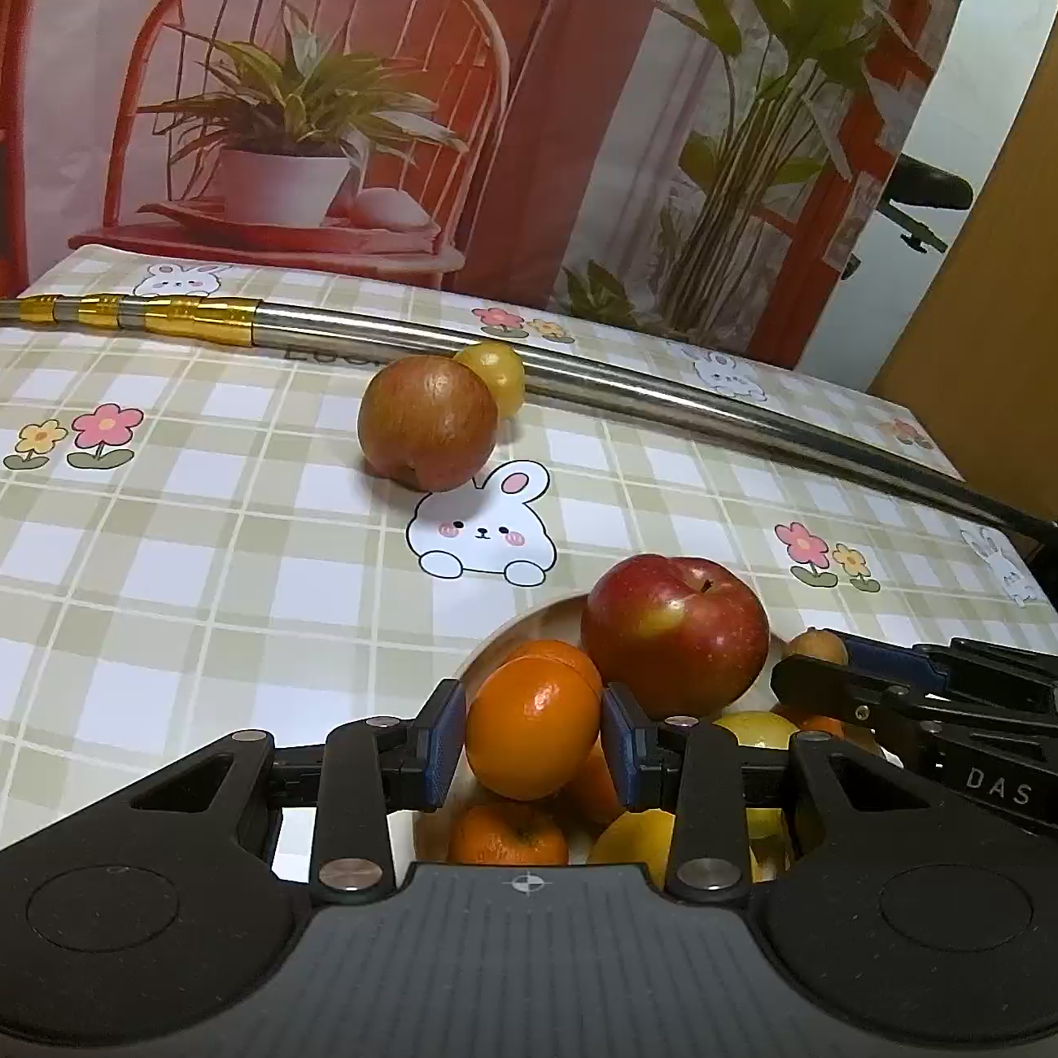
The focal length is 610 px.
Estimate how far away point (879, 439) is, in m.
0.519
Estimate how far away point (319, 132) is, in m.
0.480
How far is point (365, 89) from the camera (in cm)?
45.6
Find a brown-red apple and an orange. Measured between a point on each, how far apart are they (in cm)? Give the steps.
Brown-red apple: pixel (679, 630), depth ≈ 19.3 cm
Orange: pixel (507, 832), depth ≈ 15.6 cm
Offset across the image ≈ 7.6 cm
Depth offset = 19.3 − 15.6 = 3.7 cm
Total distance = √(offset across the image² + depth offset²) = √(7.6² + 3.7²) = 8.5 cm
